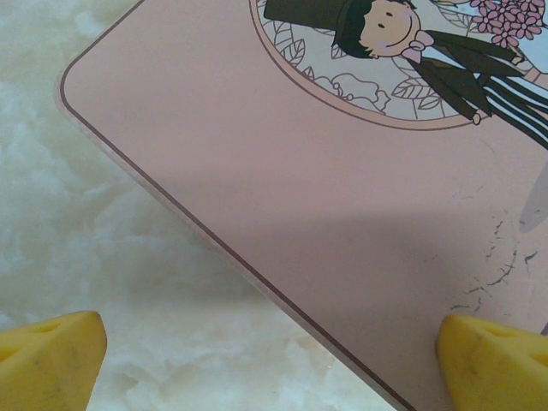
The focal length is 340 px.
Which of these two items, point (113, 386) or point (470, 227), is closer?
point (470, 227)

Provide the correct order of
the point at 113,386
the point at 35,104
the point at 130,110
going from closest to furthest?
the point at 130,110 < the point at 113,386 < the point at 35,104

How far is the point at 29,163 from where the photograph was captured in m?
0.206

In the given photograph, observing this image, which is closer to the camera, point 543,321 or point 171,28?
point 543,321

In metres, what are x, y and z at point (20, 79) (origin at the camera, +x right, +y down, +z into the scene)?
(-0.165, -0.086, 0.222)

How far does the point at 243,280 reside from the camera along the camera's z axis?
184mm

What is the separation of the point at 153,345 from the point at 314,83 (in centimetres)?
15.2

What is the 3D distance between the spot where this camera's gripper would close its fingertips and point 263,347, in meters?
0.090

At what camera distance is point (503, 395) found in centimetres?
7.0

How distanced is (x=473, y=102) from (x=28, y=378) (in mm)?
136

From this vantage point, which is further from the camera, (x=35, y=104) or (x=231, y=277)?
(x=35, y=104)

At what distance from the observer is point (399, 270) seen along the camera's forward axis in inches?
3.72

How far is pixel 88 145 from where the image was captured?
0.208 m

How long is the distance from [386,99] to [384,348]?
0.245ft

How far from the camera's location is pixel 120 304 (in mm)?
183

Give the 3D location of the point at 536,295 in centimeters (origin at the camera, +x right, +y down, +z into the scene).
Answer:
(7.2, 2.3, 8.9)

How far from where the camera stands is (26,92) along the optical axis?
219 millimetres

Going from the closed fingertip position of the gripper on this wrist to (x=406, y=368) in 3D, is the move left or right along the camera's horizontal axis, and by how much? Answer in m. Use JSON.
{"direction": "right", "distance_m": 0.036}

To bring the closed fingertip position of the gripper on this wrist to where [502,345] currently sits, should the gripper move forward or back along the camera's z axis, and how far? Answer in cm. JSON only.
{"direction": "back", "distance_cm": 2.1}

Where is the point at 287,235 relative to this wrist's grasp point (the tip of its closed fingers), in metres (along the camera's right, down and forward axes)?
(0.005, -0.026, 0.005)

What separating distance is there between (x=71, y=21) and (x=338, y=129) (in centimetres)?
22.8

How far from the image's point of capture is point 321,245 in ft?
0.320

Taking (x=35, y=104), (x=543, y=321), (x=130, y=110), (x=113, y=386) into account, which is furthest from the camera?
(x=35, y=104)

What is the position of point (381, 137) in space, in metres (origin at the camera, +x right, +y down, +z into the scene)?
(0.035, -0.022, 0.104)

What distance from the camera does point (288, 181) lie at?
10.3 cm

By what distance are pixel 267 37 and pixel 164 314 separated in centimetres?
14.5

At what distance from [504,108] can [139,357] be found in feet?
0.635
